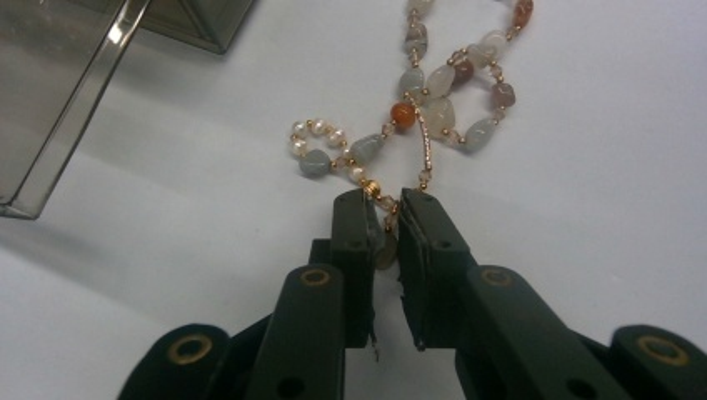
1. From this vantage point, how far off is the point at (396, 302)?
approximately 10.8 cm
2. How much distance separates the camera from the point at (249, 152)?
approximately 12.1 cm
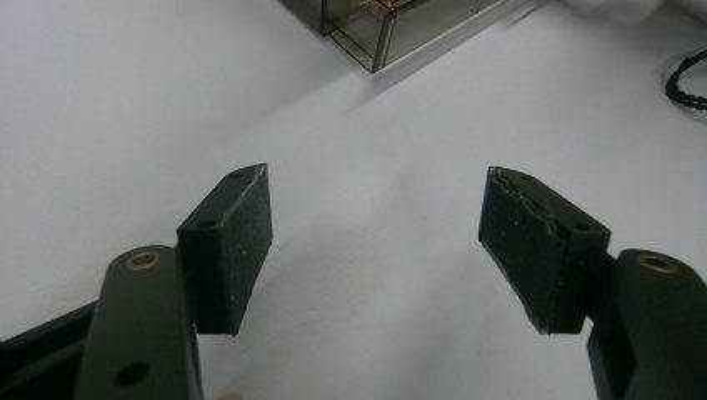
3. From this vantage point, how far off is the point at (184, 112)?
approximately 14.8 cm
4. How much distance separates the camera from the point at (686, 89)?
approximately 19.6 cm
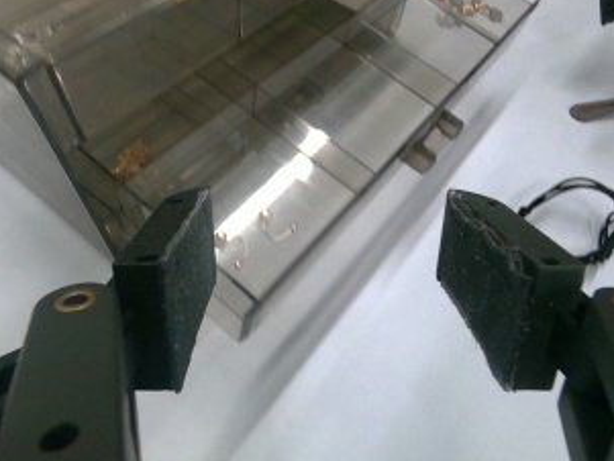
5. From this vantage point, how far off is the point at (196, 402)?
approximately 17.0 cm
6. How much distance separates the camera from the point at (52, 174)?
approximately 15.1 cm
